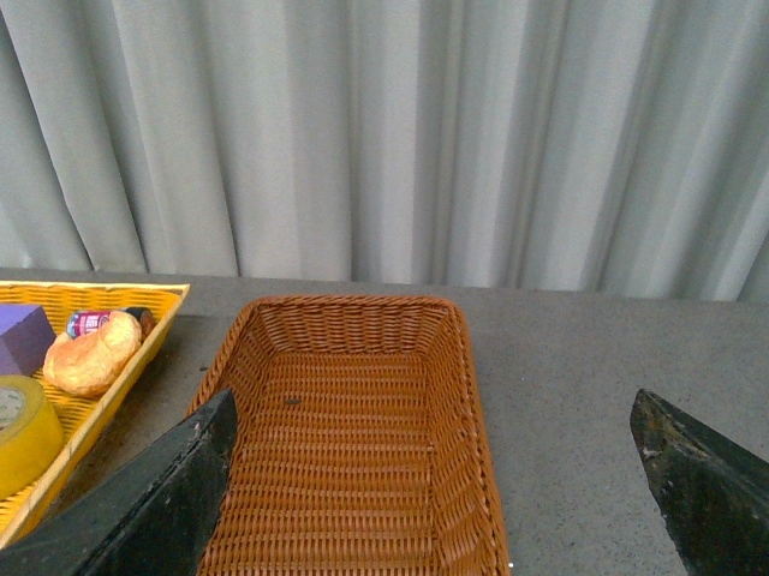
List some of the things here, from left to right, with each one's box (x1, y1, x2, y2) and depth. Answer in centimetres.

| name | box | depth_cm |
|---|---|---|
| white curtain | [0, 0, 769, 301] | 59.8 |
| yellow tape roll | [0, 376, 64, 499] | 39.1 |
| yellow plastic basket | [0, 281, 189, 548] | 45.3 |
| purple box | [0, 304, 55, 376] | 50.1 |
| orange plush toy | [43, 311, 142, 397] | 45.7 |
| brown wicker basket | [190, 296, 509, 576] | 42.1 |

